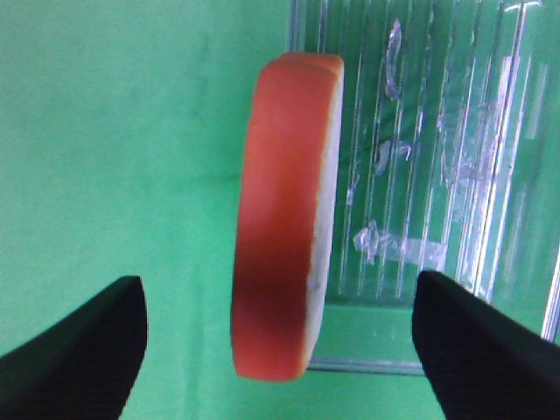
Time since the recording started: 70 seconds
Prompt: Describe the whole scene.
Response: A long, curved red object sits in the middle of the view, between two dark, blurry gripper fingers at the lower edges. It overlaps the side of a clear, ribbed container with shiny reflections. The surface underneath is green.

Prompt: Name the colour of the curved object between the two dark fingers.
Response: Red

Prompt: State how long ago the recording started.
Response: 70 seconds

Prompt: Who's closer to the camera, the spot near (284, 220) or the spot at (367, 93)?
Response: the spot near (284, 220)

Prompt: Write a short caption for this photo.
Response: Red curved object beside a clear ribbed container

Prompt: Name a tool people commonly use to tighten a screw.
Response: A screwdriver

